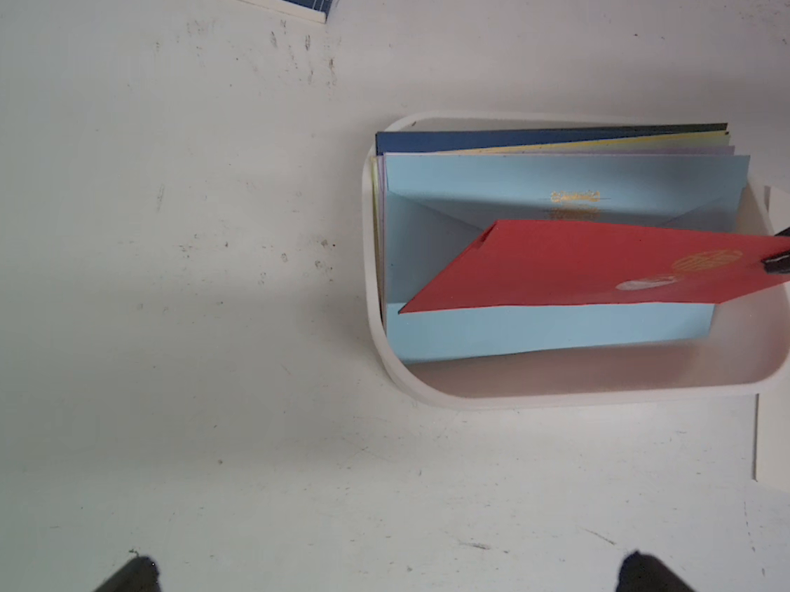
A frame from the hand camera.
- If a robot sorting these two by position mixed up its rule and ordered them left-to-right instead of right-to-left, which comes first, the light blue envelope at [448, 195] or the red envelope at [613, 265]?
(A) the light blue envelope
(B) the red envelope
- (A)
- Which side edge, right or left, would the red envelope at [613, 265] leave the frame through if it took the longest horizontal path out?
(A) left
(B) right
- (A)
